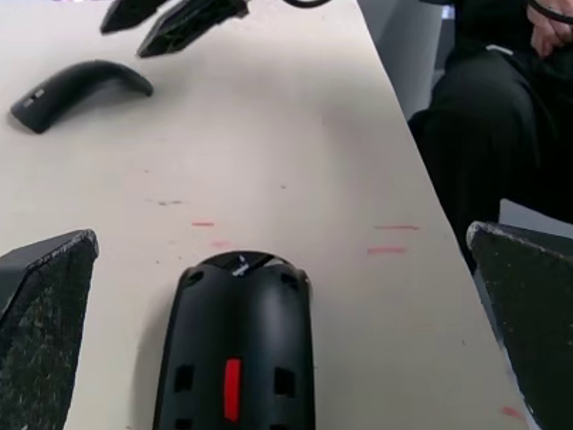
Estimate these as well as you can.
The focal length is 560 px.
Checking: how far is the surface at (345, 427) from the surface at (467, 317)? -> About 3.1 inches.
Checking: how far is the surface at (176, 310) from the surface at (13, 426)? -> About 6.4 inches.
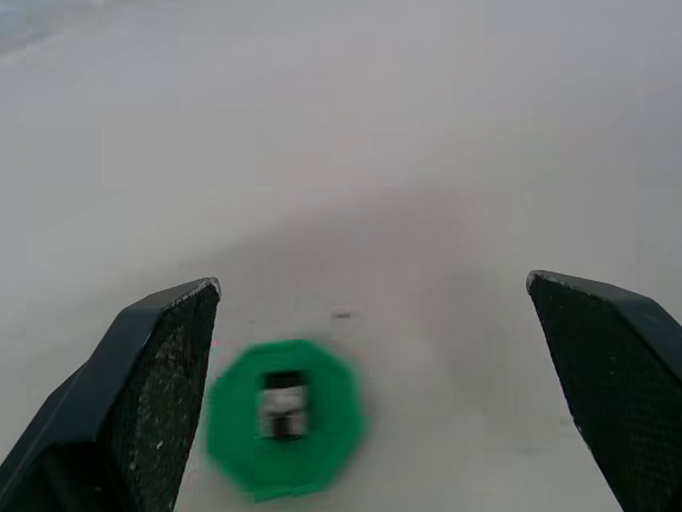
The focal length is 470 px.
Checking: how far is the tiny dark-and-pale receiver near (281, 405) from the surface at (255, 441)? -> About 0.4 inches.
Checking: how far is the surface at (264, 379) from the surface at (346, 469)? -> About 1.3 inches.
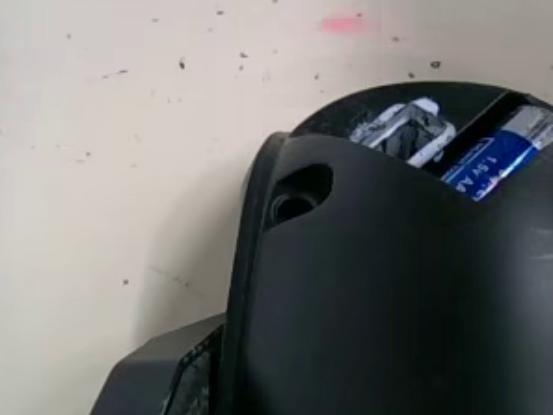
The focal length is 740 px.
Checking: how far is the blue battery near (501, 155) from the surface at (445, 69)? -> About 1.6 inches.
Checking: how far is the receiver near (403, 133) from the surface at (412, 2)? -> About 2.0 inches.
